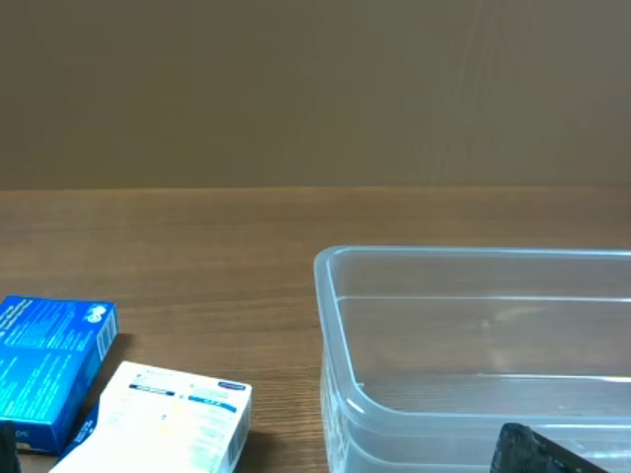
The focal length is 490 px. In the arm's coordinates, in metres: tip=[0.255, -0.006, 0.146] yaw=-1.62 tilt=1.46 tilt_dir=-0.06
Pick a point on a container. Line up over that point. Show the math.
Container: at (577, 343)
Where the gripper would land: below the image
Gap right in the image ≈ 0.219 m
Gap up in the image ≈ 0.192 m
Image right, in the arm's axes = (cos(yaw), sin(yaw)) = (cos(-1.62), sin(-1.62)) = (-0.049, -0.999)
Image up, in the arm's axes = (-sin(yaw), cos(yaw)) = (0.999, -0.049)
Move = gap right × image right + gap up × image up = 0.219 × (-0.049, -0.999) + 0.192 × (0.999, -0.049) = (0.181, -0.228) m
New position = tip + move = (0.255, -0.006) + (0.181, -0.228) = (0.436, -0.234) m
Length of the move = √(0.181² + (-0.228)²) = 0.291 m
Already lined up (within 0.02 m)? 0.291 ≥ 0.02, so no
